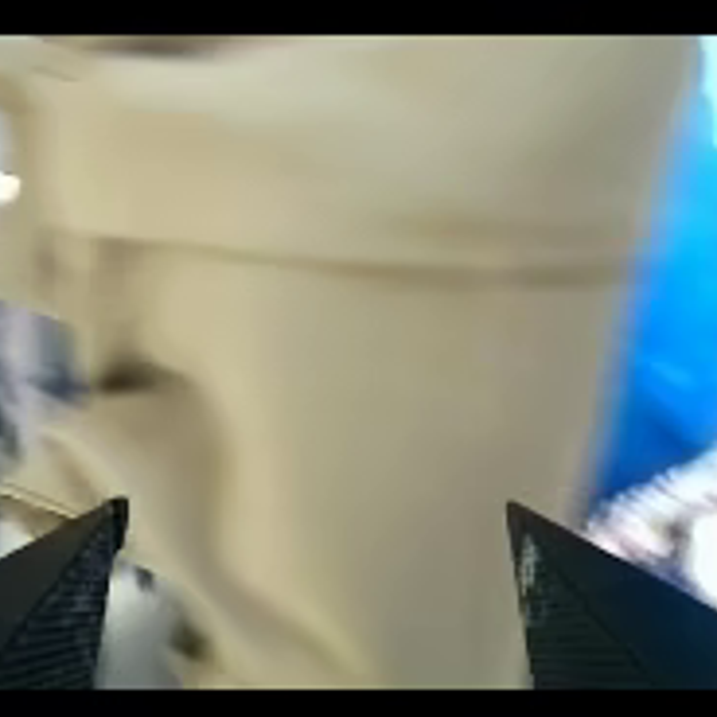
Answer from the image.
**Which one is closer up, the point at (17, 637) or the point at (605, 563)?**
The closer one is the point at (17, 637).

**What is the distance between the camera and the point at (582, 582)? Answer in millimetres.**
Maybe 134 mm.

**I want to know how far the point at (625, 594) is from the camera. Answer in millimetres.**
Looks like 128 mm.

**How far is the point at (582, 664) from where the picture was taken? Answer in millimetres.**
Maybe 135 mm.

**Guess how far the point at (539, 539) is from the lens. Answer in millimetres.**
Looks like 151 mm.

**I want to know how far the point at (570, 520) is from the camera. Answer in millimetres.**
I'd estimate 230 mm.

